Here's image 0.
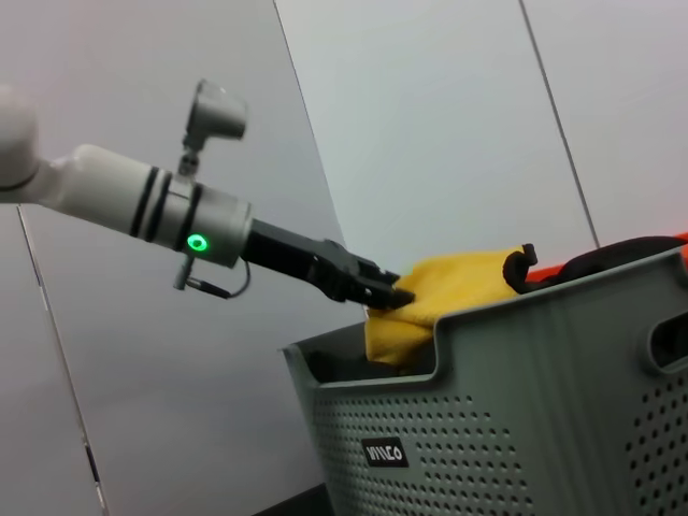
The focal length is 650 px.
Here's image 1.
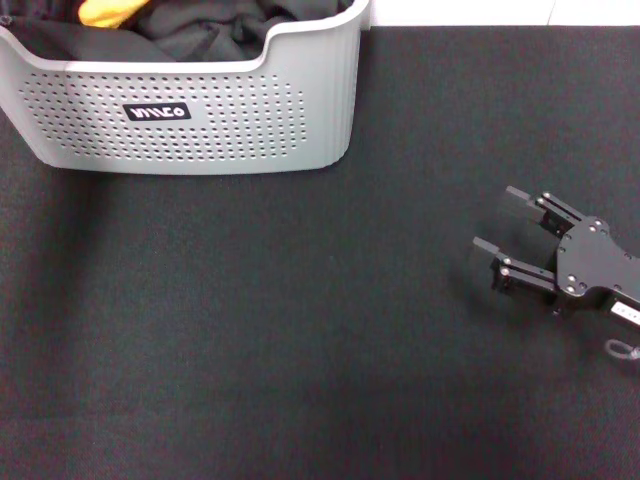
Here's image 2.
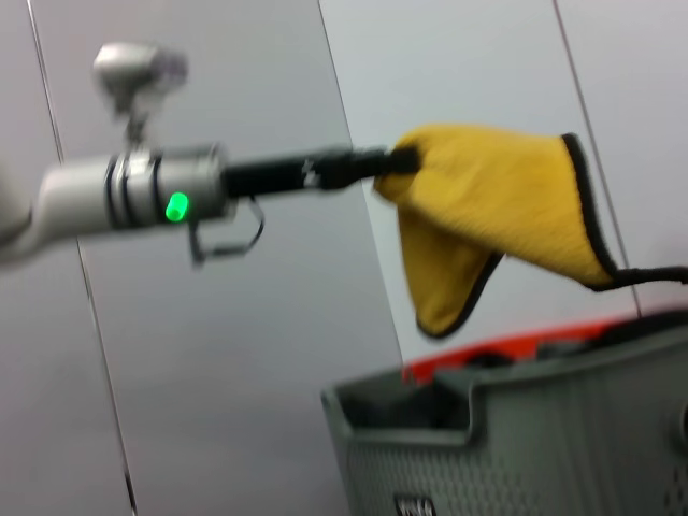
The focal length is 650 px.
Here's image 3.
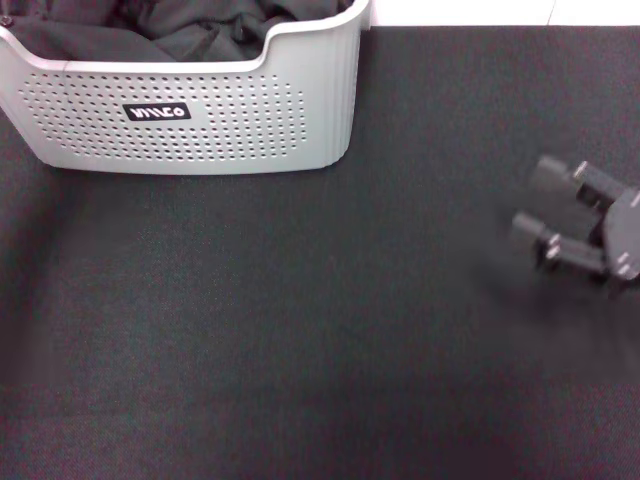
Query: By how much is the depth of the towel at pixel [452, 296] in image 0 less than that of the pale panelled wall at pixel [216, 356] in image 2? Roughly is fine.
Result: 27cm.
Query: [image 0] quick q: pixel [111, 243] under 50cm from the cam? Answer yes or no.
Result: No.
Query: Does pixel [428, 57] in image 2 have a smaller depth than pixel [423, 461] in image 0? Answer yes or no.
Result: No.
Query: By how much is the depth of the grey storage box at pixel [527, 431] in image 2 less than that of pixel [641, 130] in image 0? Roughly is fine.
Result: 19cm.
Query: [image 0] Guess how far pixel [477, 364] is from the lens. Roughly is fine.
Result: 39cm.
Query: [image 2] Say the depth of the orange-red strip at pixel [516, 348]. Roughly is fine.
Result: 76cm.
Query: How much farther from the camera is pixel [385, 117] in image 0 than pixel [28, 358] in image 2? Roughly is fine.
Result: 12cm.
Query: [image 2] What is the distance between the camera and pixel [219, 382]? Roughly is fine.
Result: 81cm.
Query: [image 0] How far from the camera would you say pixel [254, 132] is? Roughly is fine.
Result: 89cm.
